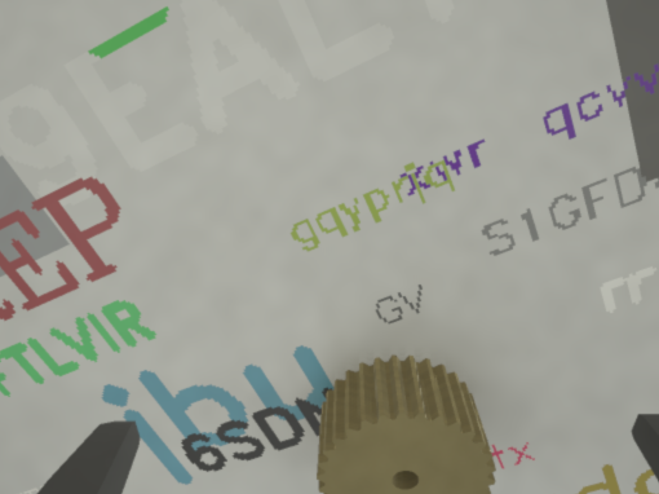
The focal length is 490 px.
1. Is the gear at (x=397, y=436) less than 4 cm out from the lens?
No.
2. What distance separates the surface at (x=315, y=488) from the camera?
~13 cm.
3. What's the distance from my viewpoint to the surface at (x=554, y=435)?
~11 cm.
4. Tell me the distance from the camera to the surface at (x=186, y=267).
~10 cm.
